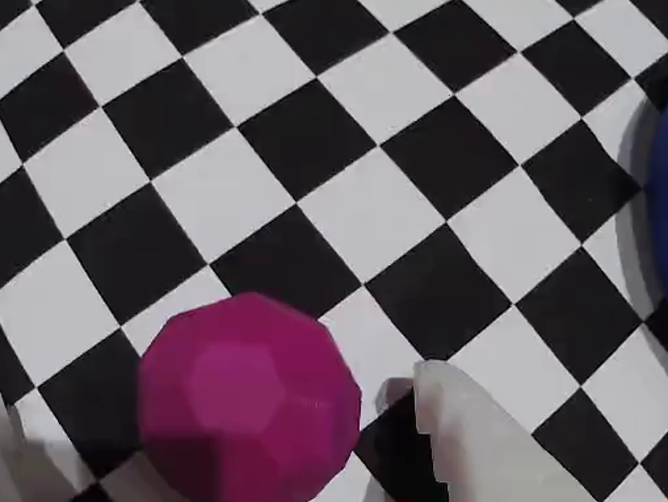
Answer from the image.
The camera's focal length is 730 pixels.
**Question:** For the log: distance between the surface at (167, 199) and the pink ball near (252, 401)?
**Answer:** roughly 2.2 inches

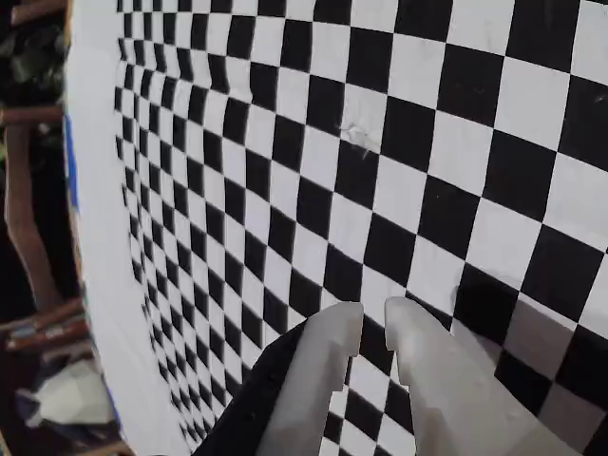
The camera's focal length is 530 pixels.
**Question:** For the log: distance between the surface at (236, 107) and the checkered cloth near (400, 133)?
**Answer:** roughly 3.9 inches

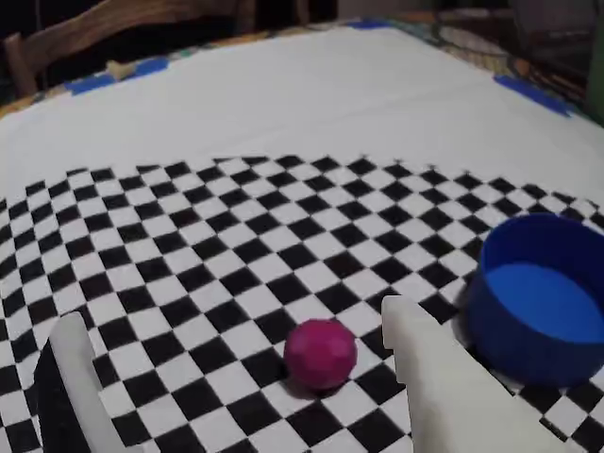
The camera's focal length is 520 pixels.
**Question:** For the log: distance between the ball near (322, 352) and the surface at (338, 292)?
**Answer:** roughly 2.9 inches

